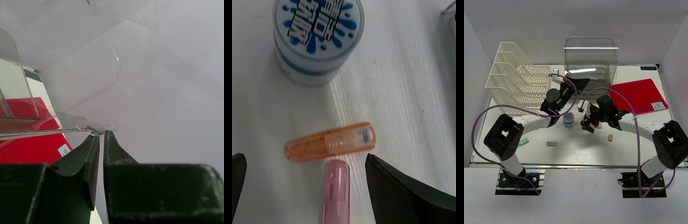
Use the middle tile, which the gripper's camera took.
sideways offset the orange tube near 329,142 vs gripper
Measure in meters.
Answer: right by 0.020
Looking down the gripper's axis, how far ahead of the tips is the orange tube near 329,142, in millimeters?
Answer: 47
